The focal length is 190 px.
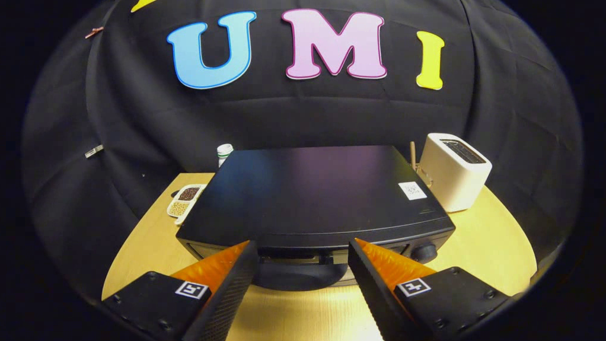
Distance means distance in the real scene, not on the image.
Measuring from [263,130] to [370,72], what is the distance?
0.435 meters

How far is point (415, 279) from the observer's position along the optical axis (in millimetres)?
68

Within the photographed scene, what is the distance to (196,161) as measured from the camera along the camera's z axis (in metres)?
0.678

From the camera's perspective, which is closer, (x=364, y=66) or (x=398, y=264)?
(x=398, y=264)

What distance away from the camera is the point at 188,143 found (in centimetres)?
63.2

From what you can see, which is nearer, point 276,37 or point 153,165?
point 276,37

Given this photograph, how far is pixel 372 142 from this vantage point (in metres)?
0.703

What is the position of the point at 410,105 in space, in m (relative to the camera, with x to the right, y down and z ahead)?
(0.411, -0.281, 0.627)

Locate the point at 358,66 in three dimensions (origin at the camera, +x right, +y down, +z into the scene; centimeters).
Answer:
(18.2, -39.3, 53.5)

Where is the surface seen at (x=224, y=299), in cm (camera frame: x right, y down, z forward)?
(-3.9, 7.4, 6.9)

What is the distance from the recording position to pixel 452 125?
0.689m

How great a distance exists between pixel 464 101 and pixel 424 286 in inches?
39.24

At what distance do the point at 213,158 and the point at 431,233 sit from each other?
715 mm

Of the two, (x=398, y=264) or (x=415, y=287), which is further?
(x=398, y=264)

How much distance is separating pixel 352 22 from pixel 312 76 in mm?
270

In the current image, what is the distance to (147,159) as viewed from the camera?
0.607 metres

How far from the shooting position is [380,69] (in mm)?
542

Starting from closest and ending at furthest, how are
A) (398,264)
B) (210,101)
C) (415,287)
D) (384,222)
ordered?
(415,287), (398,264), (384,222), (210,101)

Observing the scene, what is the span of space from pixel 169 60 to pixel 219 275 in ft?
2.411

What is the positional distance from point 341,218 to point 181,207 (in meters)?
0.483

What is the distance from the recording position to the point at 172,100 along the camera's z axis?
52.9 centimetres

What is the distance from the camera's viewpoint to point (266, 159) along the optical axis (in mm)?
309

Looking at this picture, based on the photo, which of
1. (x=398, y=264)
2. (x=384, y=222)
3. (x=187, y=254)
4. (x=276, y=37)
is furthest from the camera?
(x=276, y=37)
